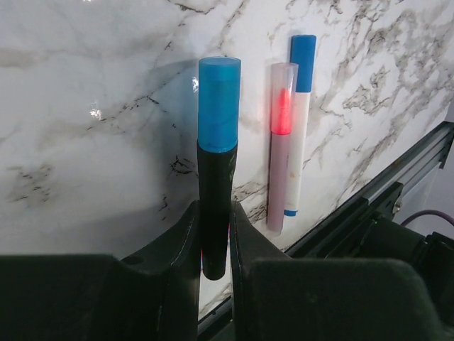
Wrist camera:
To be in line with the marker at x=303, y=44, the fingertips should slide 5 cm right.
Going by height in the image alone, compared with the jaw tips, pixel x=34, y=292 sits lower.
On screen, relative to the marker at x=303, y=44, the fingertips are lower.
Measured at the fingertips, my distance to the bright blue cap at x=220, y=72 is 8 cm.
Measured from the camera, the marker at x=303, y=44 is 15 cm away.
